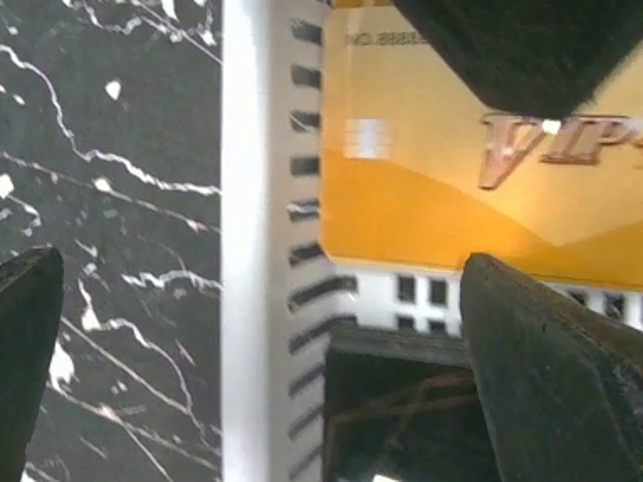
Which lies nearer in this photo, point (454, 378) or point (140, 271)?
point (454, 378)

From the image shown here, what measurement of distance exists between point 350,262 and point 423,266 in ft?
0.05

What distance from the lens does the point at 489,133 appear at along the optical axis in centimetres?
14.8

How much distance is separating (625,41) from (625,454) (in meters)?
0.05

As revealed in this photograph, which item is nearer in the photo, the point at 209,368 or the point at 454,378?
the point at 454,378

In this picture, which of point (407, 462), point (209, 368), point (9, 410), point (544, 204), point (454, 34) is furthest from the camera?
point (209, 368)

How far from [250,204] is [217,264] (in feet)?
0.18

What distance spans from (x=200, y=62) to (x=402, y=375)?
9.3 cm

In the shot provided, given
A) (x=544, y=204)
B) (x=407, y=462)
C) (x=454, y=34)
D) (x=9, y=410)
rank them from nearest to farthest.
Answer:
(x=454, y=34) → (x=9, y=410) → (x=544, y=204) → (x=407, y=462)

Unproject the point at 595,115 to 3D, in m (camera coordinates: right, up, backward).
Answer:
(0.052, 0.024, -0.141)

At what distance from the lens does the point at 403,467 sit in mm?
170

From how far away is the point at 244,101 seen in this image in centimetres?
13.7

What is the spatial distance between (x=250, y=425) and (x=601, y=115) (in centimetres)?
9.1

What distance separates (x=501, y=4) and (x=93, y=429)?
17.7 centimetres

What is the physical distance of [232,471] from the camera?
0.15 metres

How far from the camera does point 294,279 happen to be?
0.16 metres

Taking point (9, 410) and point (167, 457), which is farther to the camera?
point (167, 457)

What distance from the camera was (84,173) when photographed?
20.3 centimetres

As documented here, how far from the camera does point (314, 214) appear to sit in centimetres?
16.4

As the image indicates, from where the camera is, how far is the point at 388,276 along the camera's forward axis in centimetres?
17.5

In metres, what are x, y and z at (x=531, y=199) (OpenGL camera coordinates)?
(0.041, 0.009, -0.148)

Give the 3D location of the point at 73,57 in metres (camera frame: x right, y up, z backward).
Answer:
(-0.071, 0.052, -0.199)

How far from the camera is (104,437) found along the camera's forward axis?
21.1 centimetres
